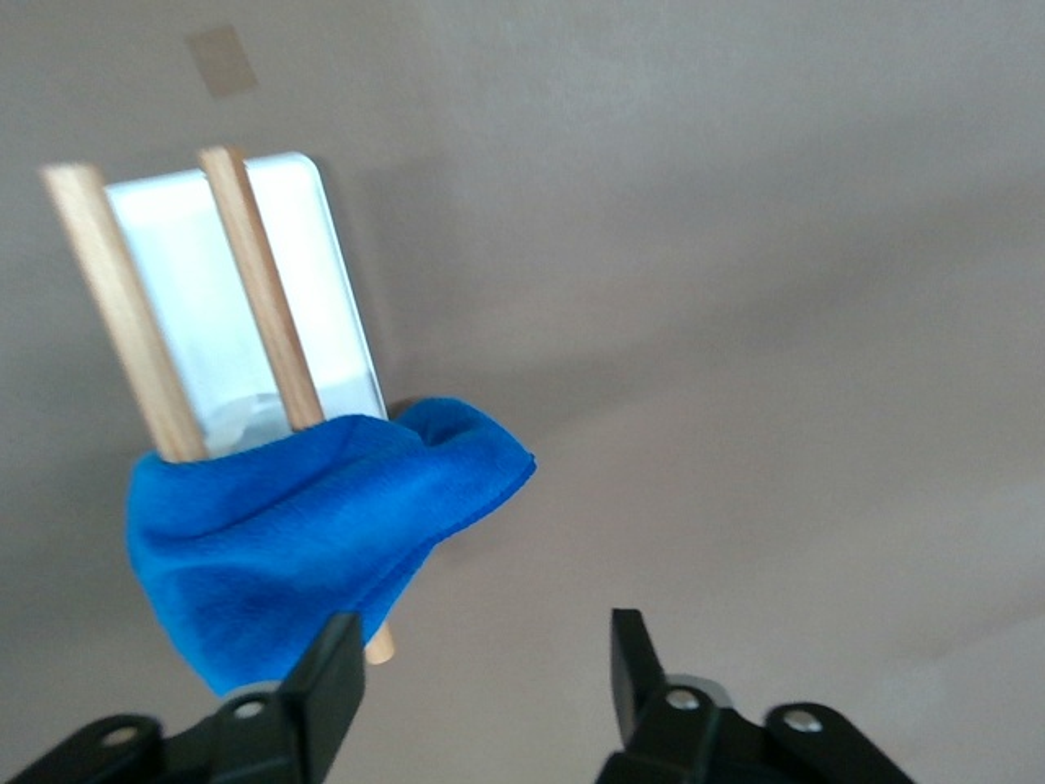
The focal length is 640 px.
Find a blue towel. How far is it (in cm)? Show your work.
Position in the image: (255, 543)
Edges: (142, 582), (486, 514)
Size in the image = sqrt((486 - 142)^2 + (582 - 514)^2) = 351 px
True size ≈ 13.4 cm
Distance = focal length * true size / size in the image = 640 * 13.4 / 351 = 24.4 cm
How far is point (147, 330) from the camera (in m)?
0.22
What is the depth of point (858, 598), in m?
0.53
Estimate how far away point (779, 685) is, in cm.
53.3
